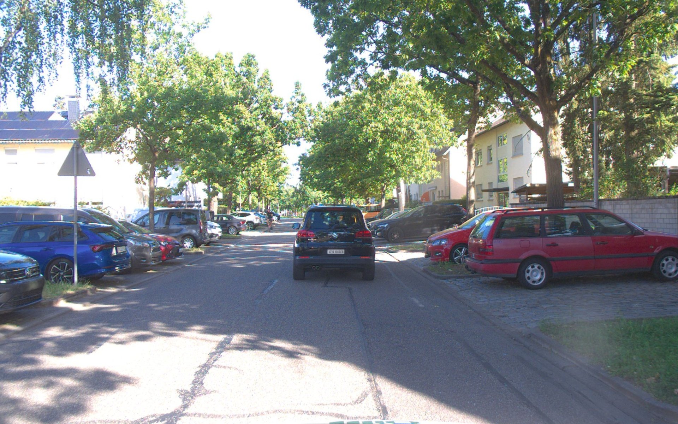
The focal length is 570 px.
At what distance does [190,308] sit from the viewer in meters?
10.1

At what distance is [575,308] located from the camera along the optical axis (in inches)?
352

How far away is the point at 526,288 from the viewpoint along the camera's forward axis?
11.1 meters

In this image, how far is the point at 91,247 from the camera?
1295cm

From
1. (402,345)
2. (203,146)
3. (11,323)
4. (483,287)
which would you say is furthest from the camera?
(203,146)

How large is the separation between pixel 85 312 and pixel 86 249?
2.57m

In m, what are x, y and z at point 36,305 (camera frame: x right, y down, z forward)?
(-4.87, 1.46, 9.00)

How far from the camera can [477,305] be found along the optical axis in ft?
32.5

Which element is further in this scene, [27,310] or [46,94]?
[46,94]

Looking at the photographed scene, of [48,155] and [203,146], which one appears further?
[48,155]

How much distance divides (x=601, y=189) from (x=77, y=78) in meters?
16.2

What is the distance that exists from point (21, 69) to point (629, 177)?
635 inches

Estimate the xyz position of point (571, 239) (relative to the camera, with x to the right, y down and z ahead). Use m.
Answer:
(4.35, 0.56, 10.92)

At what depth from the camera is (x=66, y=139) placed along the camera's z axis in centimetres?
4005

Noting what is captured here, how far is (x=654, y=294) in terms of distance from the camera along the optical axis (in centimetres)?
976

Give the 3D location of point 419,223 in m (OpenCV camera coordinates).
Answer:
(3.56, 0.68, 27.18)

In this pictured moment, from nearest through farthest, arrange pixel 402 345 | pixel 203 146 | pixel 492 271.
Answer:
pixel 402 345, pixel 492 271, pixel 203 146

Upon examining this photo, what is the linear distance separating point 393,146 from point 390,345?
2997cm

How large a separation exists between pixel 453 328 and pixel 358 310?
187 centimetres

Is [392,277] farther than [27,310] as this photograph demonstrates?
Yes

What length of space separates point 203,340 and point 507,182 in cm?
3758

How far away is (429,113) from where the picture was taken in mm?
37627

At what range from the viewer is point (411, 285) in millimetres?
12508
